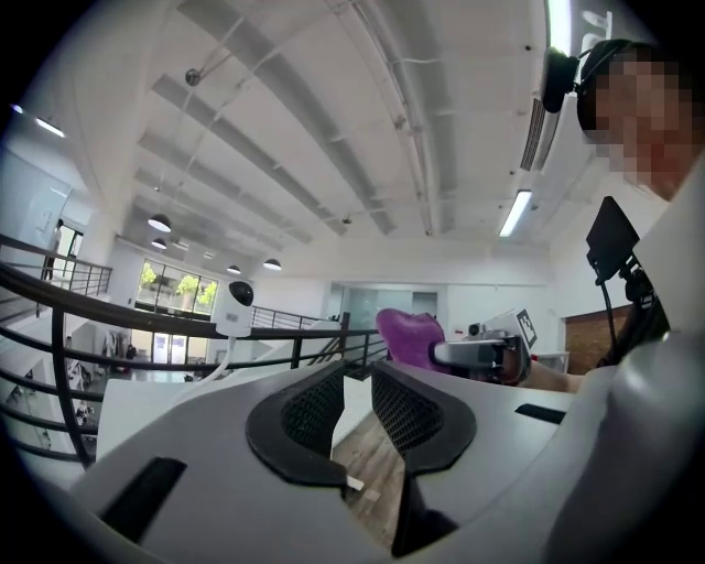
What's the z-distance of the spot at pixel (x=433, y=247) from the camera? 4.28 m
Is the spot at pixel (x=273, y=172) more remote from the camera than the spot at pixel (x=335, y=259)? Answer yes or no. No
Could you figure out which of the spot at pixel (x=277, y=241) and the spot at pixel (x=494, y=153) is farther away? The spot at pixel (x=277, y=241)
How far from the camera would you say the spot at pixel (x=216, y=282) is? 6.27 m
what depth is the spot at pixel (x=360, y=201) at 3.51 m
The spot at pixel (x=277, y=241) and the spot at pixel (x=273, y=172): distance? 3.67 m
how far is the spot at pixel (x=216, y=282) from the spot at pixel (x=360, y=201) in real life 7.35 m
